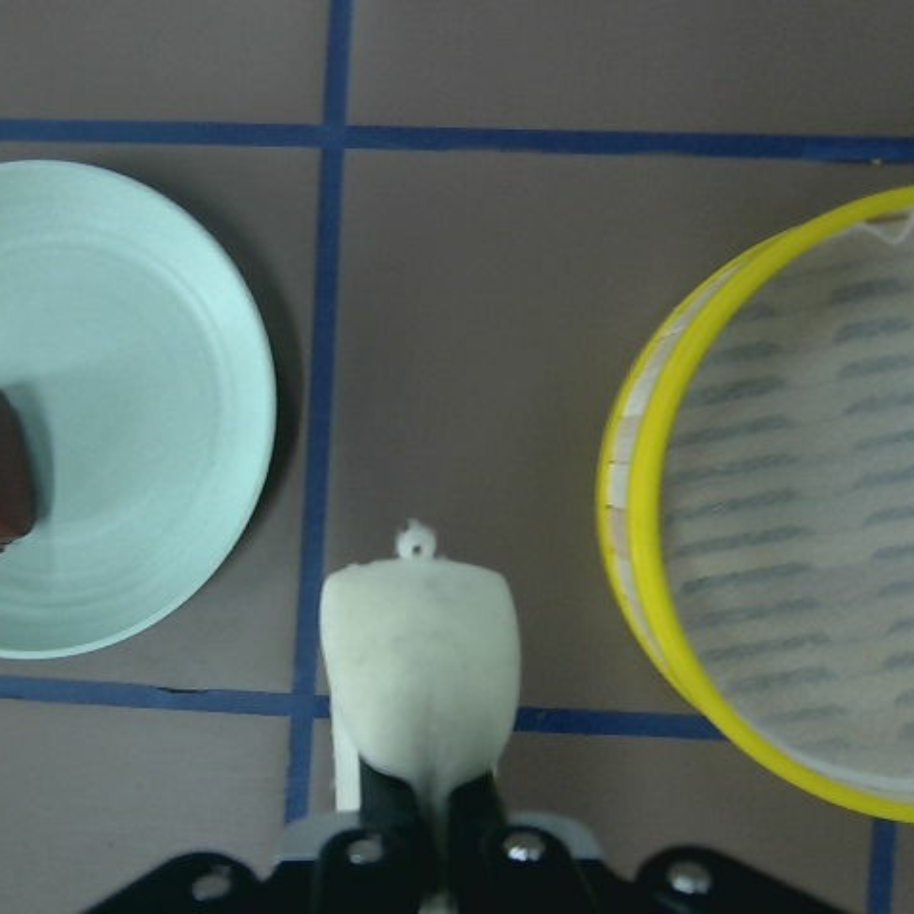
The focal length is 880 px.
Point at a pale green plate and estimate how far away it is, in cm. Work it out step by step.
Location: (54, 284)
Edge pixels: (35, 162), (35, 655)
Apparent size = 655 - 162 = 493 px
Actual size ≈ 19.9 cm
Distance from the camera = focal length * actual size / apparent size = 880 * 19.9 / 493 = 35.5 cm
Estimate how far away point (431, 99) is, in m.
0.368
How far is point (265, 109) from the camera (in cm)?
37.3
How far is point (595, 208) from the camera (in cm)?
36.3
